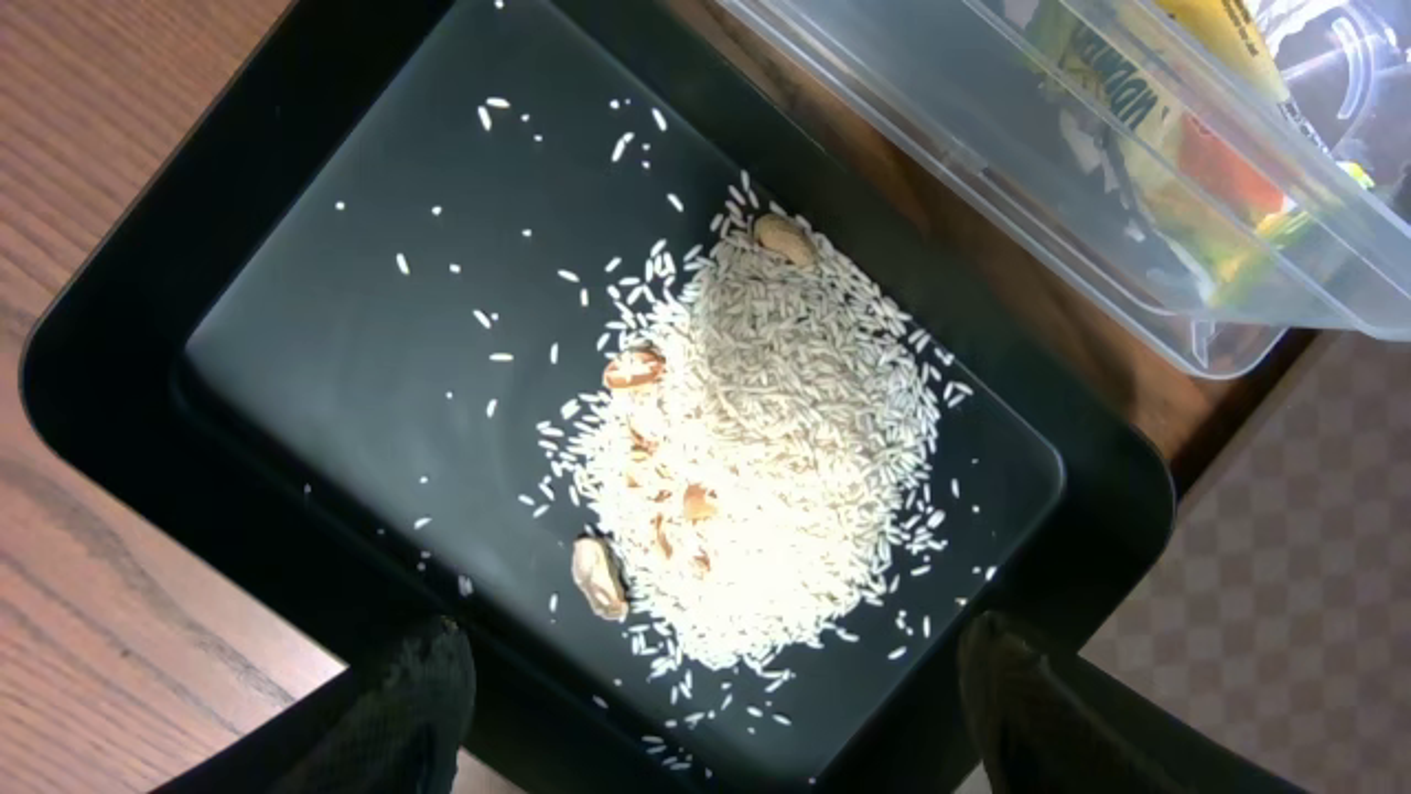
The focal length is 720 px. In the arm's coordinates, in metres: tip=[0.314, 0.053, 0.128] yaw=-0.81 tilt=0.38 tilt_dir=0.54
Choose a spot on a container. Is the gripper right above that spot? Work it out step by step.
Container: pixel (1226, 232)
Spot straight below the gripper: (671, 472)
Offset right in the picture ≈ 0.142 m
Offset up in the picture ≈ 0.071 m
Picture right, in the arm's axes = (cos(yaw), sin(yaw)) = (cos(-0.81), sin(-0.81)) = (0.689, -0.724)
Picture up, in the arm's axes = (-sin(yaw), cos(yaw)) = (0.724, 0.689)
Move = offset right * picture right + offset up * picture up = 0.142 * (0.689, -0.724) + 0.071 * (0.724, 0.689) = (0.149, -0.054) m
New position = tip + move = (0.314, 0.053) + (0.149, -0.054) = (0.463, -0.001) m
Length of the move = sqrt(0.149^2 + (-0.054)^2) = 0.158 m
Lined up (within 0.02 m)? 0.158 >= 0.02, so no
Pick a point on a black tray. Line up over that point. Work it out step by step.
Black tray: pixel (217, 481)
Spot straight below the gripper: (671, 472)
Offset right in the picture ≈ -0.134 m
Offset up in the picture ≈ 0.000 m
Picture right, in the arm's axes = (cos(yaw), sin(yaw)) = (cos(-0.81), sin(-0.81)) = (0.689, -0.724)
Picture up, in the arm's axes = (-sin(yaw), cos(yaw)) = (0.724, 0.689)
Move = offset right * picture right + offset up * picture up = -0.134 * (0.689, -0.724) + 0.000 * (0.724, 0.689) = (-0.092, 0.097) m
New position = tip + move = (0.314, 0.053) + (-0.092, 0.097) = (0.222, 0.150) m
Length of the move = sqrt((-0.092)^2 + 0.097^2) = 0.134 m
Lined up to begin with (within 0.02 m)? 0.134 >= 0.02, so no
